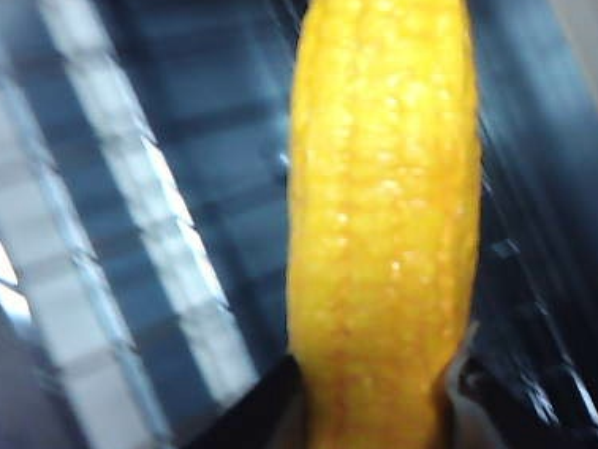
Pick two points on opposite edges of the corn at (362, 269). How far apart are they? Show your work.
Real span ≈ 3.1 cm
Edges: (288, 268), (473, 272)
Span in the image = √((473 - 288)² + (272 - 268)²) = 185 px
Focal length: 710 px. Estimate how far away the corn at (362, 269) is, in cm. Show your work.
Distance = focal length × real span / span in the image = 710 × 3.1 / 185 = 11.9 cm
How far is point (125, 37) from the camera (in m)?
0.255
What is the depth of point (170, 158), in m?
0.255
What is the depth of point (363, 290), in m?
0.113
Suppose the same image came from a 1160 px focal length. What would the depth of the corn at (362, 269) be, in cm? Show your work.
Distance = focal length × real span / span in the image = 1160 × 3.1 / 185 = 19.4 cm
